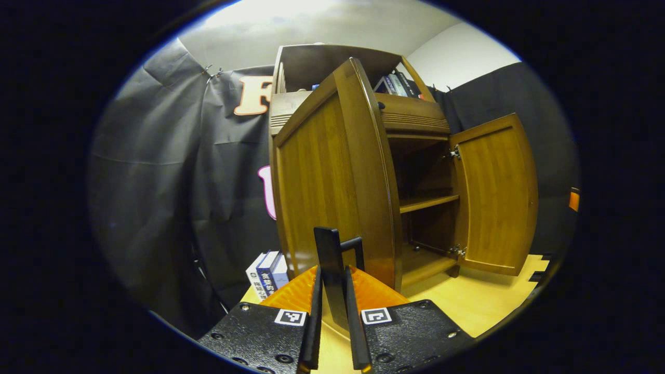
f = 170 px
<question>I want to know how far the dark upright handle at [333, 259] is from the camera. Answer in m.</question>
<answer>0.115 m</answer>
<question>distance from camera to point [436, 135] in m?</question>
<answer>0.439 m</answer>
<question>which of point [309, 283] and point [243, 216] does the camera see from farther away</question>
<answer>point [243, 216]</answer>
<question>Estimate how far from the lens point [224, 171] is. Answer in m.</question>
<answer>0.619 m</answer>
<question>Range to point [266, 96] in m?</question>
<answer>0.714 m</answer>
